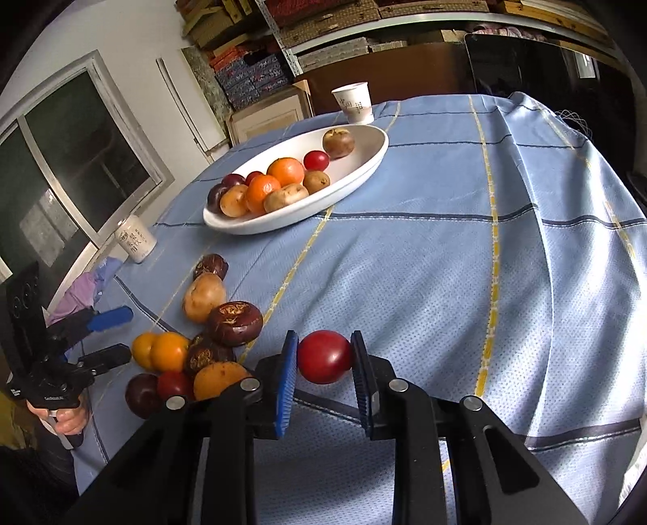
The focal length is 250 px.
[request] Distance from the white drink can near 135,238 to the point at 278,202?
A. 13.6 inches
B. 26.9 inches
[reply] A. 13.6 inches
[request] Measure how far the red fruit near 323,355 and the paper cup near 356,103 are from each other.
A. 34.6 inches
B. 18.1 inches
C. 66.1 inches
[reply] B. 18.1 inches
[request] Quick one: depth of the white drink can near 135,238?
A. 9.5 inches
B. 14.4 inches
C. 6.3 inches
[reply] B. 14.4 inches
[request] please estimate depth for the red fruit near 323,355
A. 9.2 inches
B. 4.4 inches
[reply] B. 4.4 inches
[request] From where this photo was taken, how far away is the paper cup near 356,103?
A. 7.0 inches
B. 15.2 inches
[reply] B. 15.2 inches
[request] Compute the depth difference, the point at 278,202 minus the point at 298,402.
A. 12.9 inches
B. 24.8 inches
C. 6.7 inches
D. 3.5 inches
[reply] D. 3.5 inches
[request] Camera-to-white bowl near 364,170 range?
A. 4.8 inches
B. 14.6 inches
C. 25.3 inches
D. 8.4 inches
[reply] D. 8.4 inches
